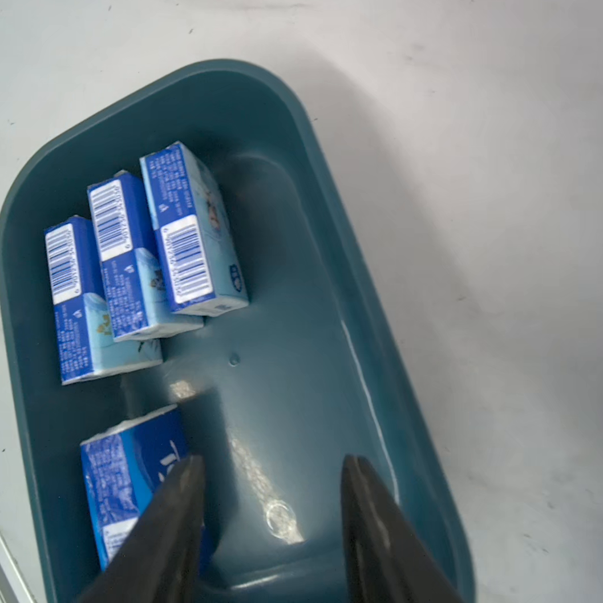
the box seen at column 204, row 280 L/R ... left
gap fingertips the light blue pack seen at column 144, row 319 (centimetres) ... 10.5
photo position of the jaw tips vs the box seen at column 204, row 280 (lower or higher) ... lower
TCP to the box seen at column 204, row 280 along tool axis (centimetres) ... 8.7
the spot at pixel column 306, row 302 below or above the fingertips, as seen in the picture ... above
